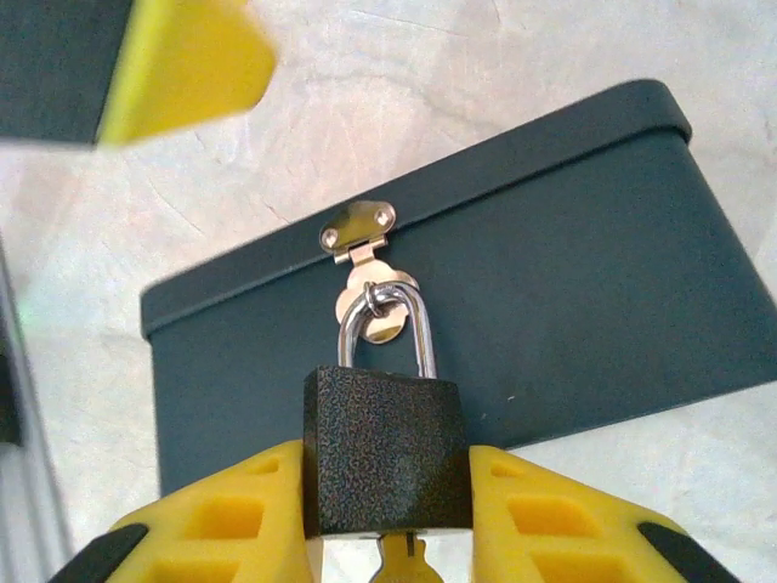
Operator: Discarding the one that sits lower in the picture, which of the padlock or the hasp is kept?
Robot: The hasp.
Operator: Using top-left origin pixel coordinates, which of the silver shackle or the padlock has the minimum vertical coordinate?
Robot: The silver shackle.
